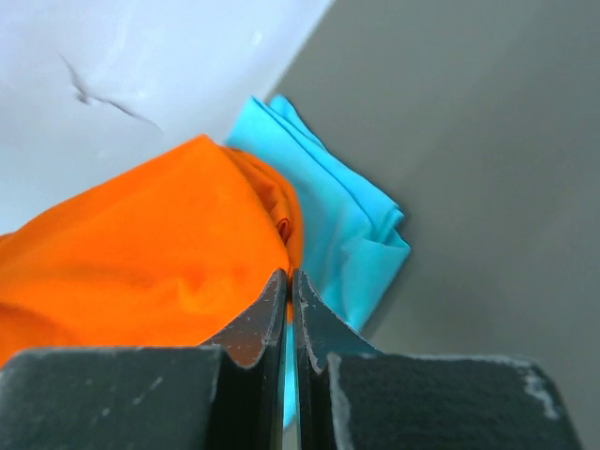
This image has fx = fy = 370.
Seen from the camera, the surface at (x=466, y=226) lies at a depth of 7.7 in.
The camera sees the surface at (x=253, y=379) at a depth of 1.7 in.
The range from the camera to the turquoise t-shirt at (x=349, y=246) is 8.5 in.
